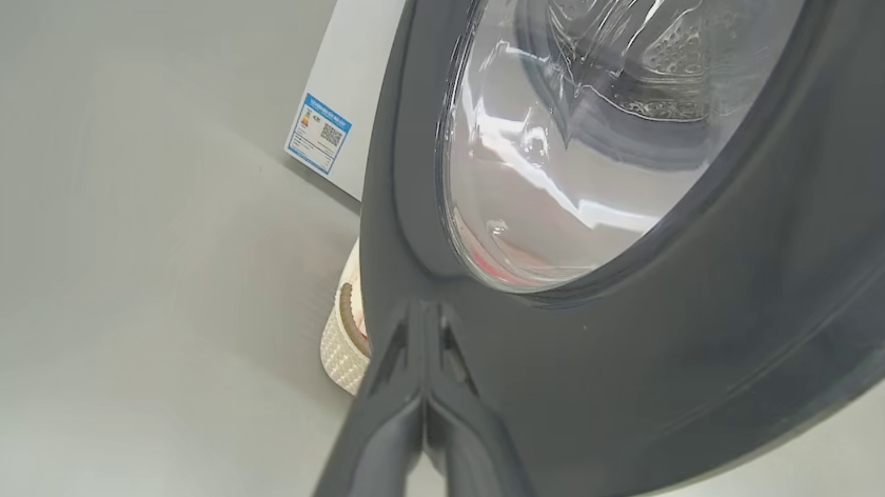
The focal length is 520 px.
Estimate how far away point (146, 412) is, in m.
0.42
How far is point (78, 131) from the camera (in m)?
0.48
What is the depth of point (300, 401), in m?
0.49
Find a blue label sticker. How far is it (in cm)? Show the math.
Location: (318, 138)
Endpoints: (296, 123), (342, 146)
Span in the image = √((342 - 296)² + (146 - 123)²) = 51 px
Real span ≈ 6.2 cm
Depth = focal length × real span / span in the image = 520 × 6.2 / 51 = 63.2 cm
